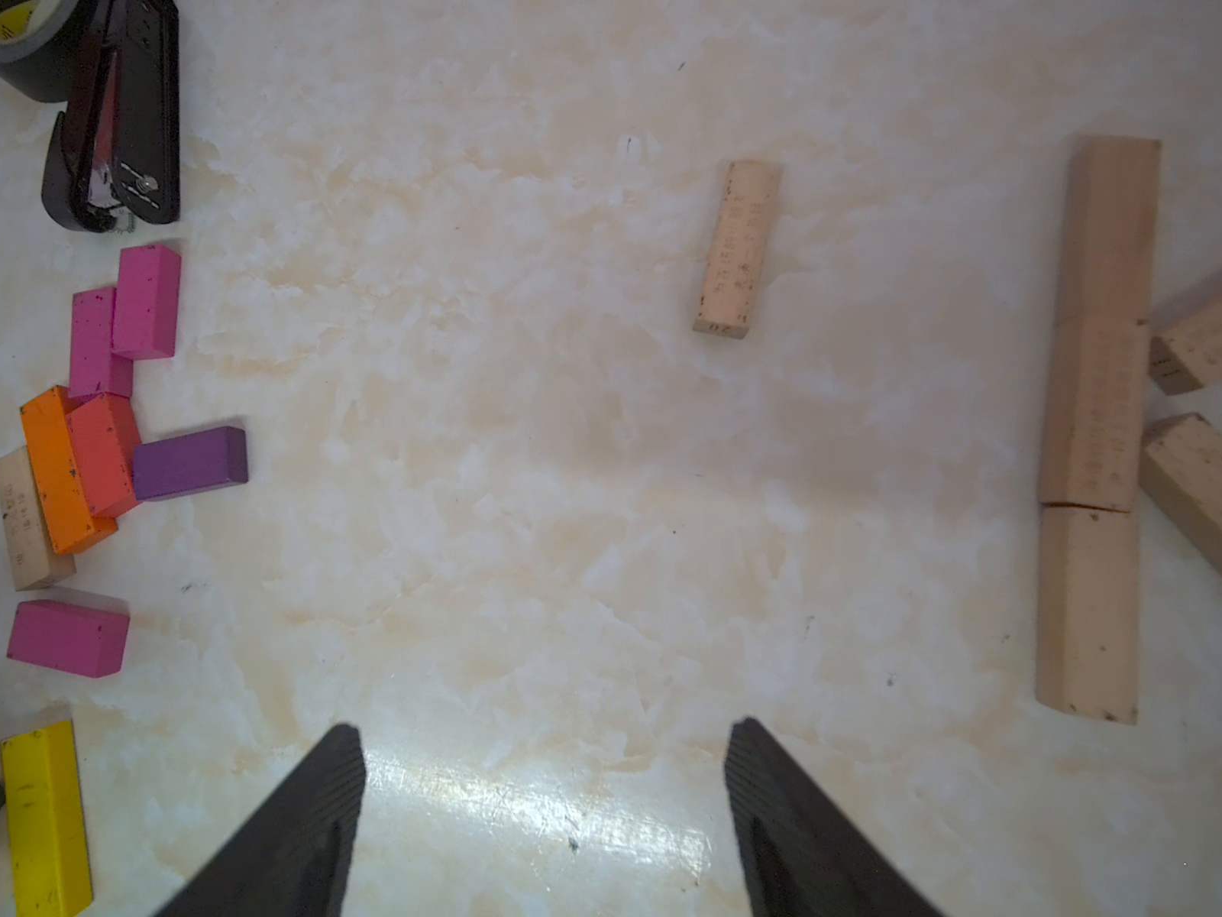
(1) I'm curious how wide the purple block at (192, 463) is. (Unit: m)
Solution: ~0.031 metres
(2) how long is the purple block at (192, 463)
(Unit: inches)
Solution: ~2.5 inches
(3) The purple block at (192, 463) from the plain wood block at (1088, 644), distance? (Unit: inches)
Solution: ~16.4 inches
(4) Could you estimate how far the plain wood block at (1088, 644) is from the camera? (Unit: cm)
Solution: ~20.1 centimetres
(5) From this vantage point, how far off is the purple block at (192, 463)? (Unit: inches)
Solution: ~11.0 inches
